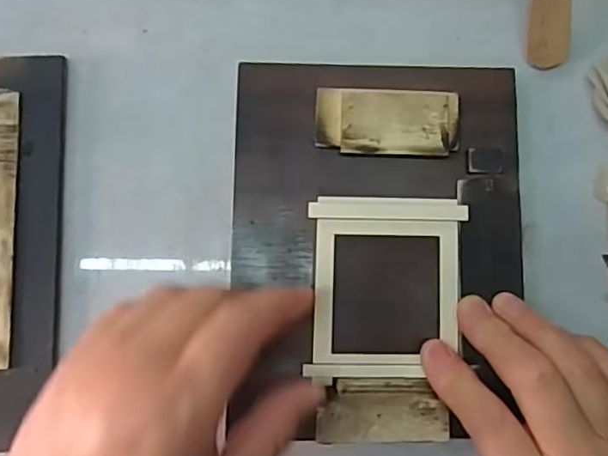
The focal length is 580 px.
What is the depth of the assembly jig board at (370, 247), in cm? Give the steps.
Edges: (375, 66), (375, 440)
True size ~ 19.1 cm
Size in pixels = 440 - 66 = 374 px
Distance from the camera = focal length * true size / size in pixels = 580 * 19.1 / 374 = 29.6 cm
